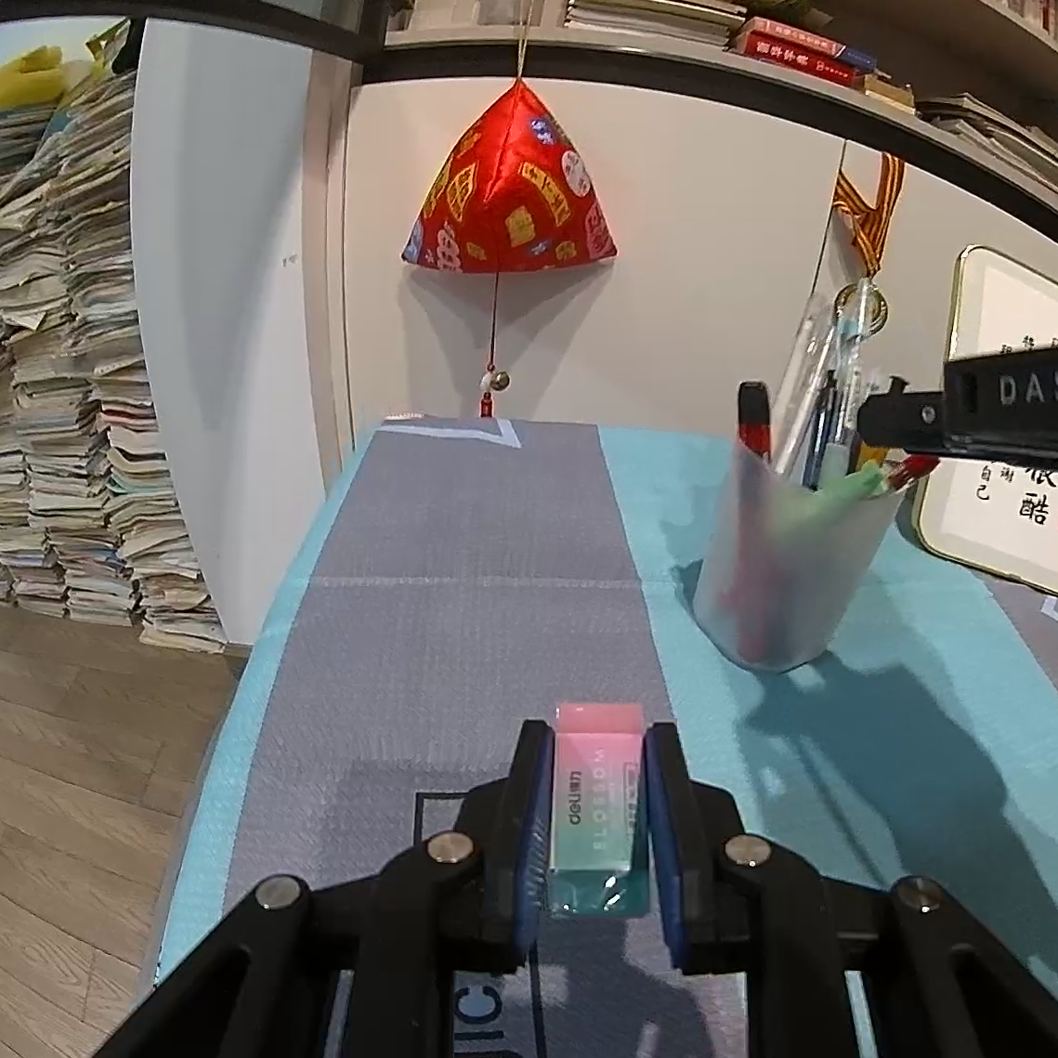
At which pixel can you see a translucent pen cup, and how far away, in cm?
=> column 790, row 567, 21.6cm
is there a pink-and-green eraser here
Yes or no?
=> Yes
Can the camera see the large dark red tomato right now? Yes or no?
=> No
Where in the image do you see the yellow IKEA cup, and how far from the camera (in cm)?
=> I can't see the yellow IKEA cup here.
